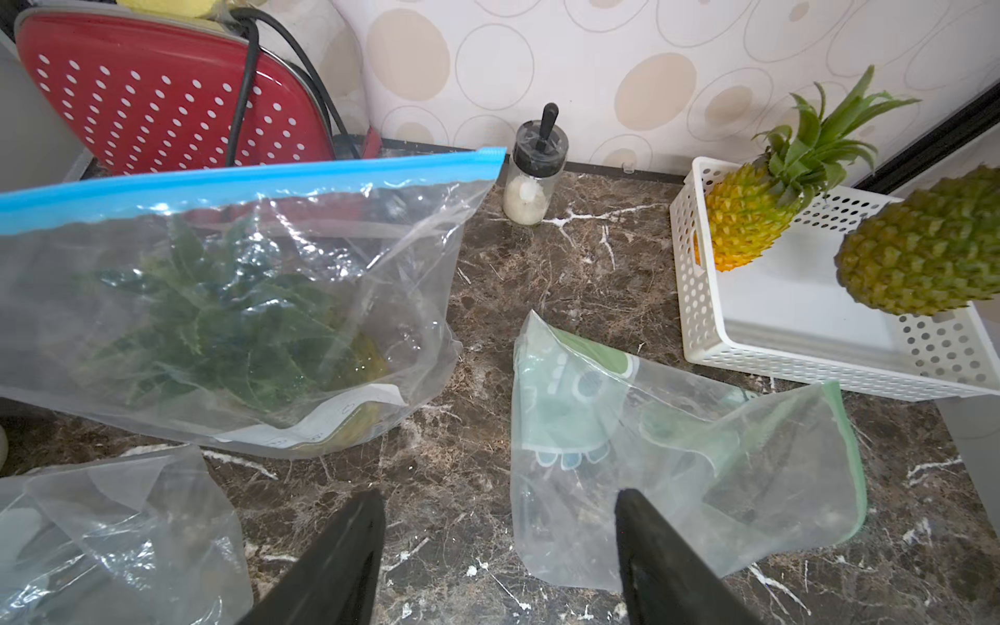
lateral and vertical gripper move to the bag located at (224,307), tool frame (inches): left by 4, up by 1
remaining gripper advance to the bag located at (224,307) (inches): 2
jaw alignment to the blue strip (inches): left by 4, up by 3
